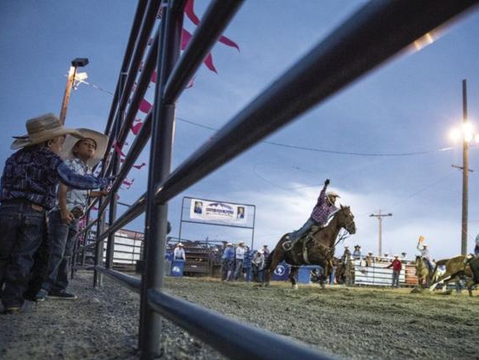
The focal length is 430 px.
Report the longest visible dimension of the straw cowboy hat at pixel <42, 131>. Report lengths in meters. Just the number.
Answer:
0.37
